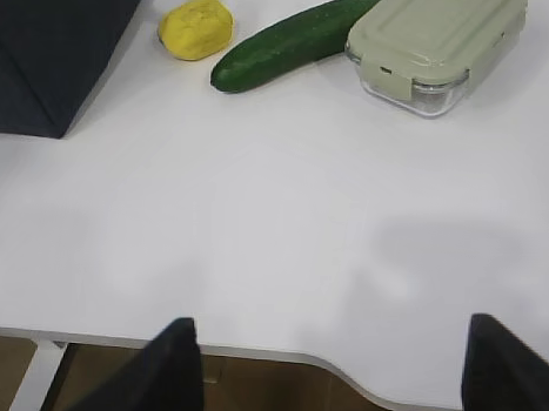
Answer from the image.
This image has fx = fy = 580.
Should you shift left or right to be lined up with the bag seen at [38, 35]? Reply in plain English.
To bring the tool in line with the bag seen at [38, 35], nudge it left.

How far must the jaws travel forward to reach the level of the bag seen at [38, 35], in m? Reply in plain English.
The fingertips would come level with the bag seen at [38, 35] after a forward move of 0.379 meters.

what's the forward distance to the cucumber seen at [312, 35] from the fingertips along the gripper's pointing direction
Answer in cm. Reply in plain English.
Measured along the approach axis, the fingertips are short of the cucumber seen at [312, 35] by 42.0 centimeters.

